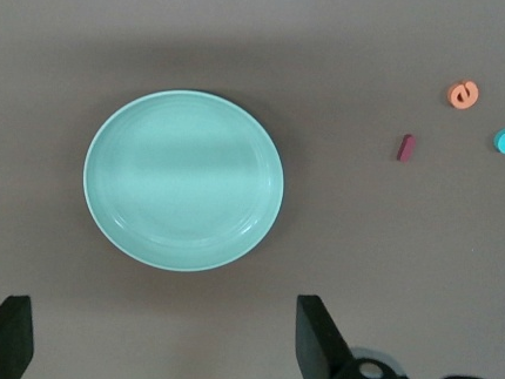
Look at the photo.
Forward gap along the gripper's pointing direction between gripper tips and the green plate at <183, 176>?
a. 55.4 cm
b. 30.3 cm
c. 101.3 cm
b
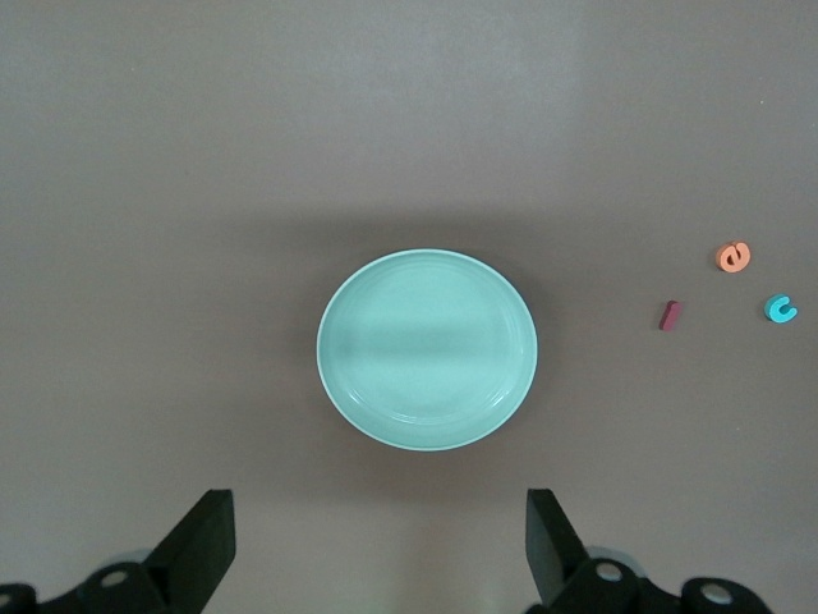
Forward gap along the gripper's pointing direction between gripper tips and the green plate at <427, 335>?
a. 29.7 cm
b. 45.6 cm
a
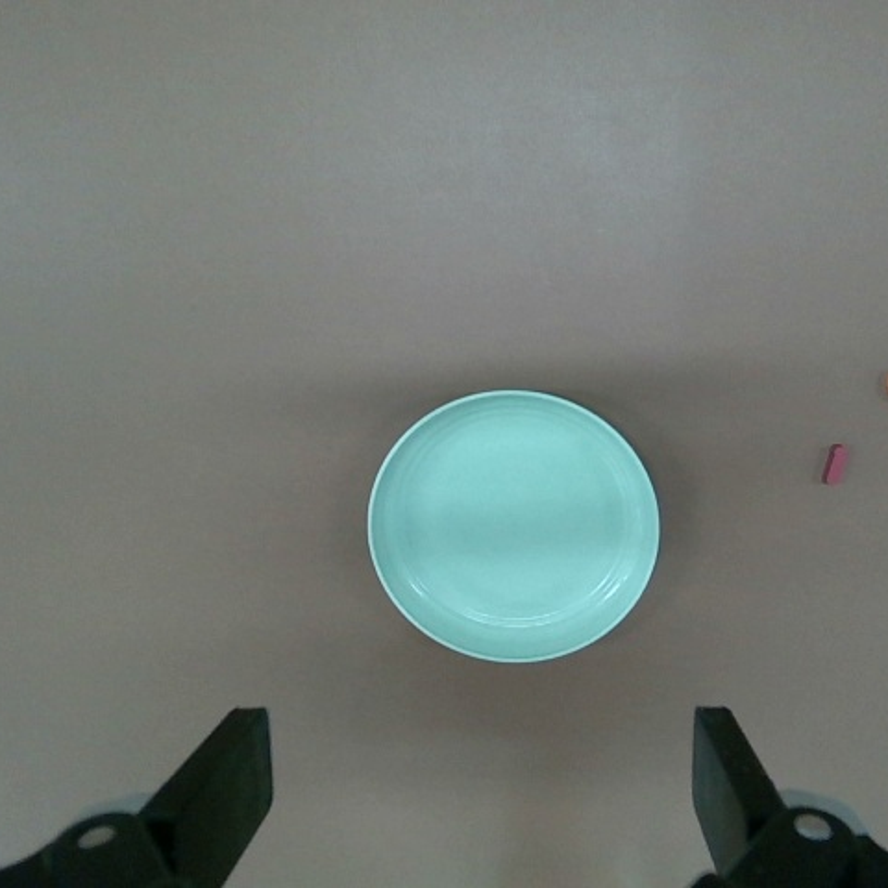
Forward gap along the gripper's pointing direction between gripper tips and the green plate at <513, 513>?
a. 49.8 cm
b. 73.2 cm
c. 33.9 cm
c
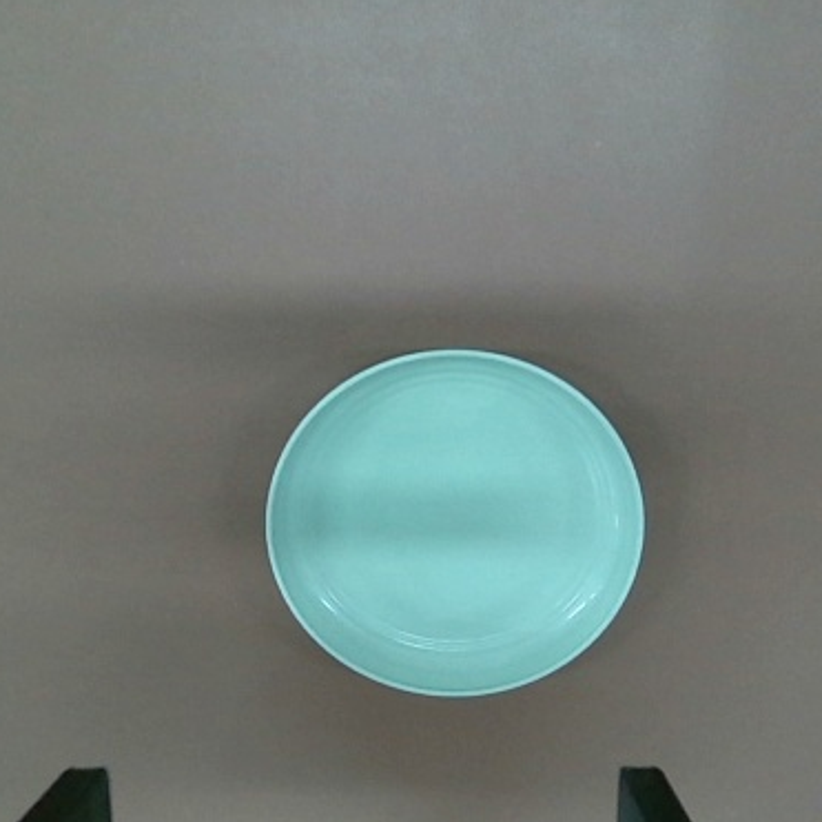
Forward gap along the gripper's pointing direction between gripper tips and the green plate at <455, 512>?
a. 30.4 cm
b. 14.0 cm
a
